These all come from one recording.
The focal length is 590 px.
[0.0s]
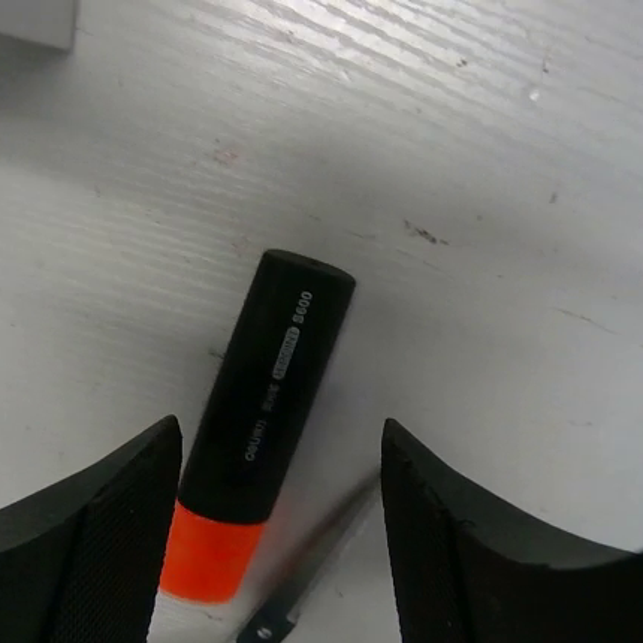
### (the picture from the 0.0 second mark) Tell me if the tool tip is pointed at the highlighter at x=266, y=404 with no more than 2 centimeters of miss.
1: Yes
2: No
1

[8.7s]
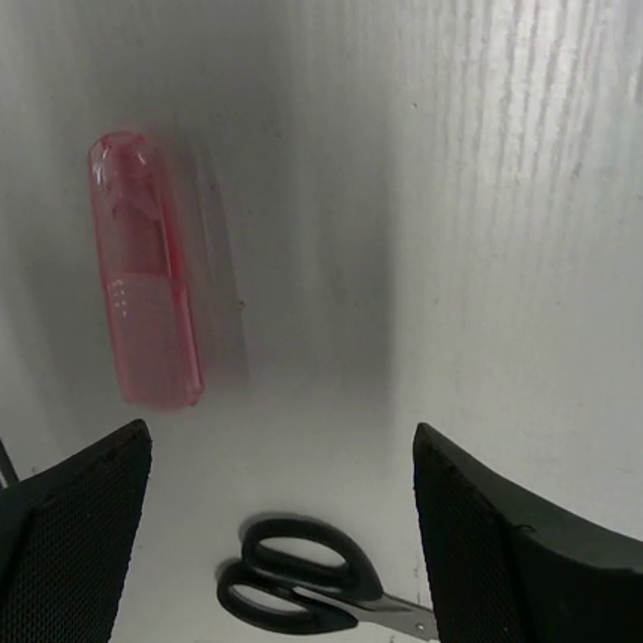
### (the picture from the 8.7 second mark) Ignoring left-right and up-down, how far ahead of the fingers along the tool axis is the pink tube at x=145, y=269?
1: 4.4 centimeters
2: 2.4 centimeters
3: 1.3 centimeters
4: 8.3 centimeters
1

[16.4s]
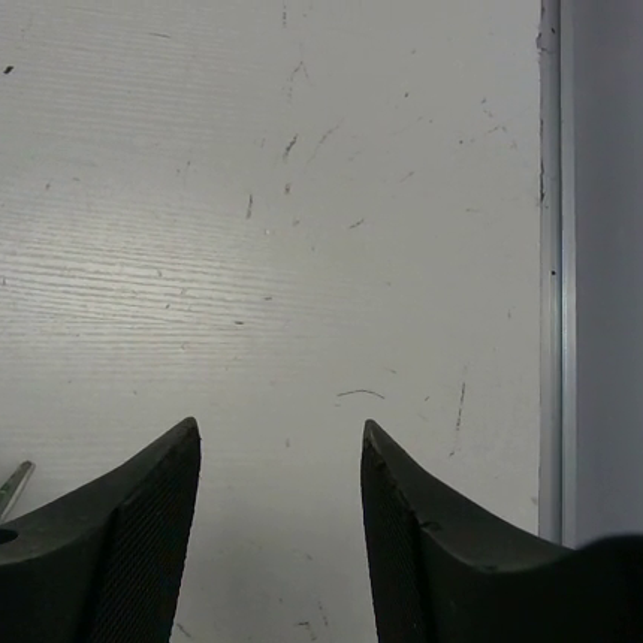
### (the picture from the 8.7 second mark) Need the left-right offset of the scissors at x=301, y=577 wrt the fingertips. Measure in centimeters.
right 0.5 centimeters

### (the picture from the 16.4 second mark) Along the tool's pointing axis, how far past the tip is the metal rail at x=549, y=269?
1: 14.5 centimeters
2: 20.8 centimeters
2

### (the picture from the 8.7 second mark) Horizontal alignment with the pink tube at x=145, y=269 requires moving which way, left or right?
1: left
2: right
1

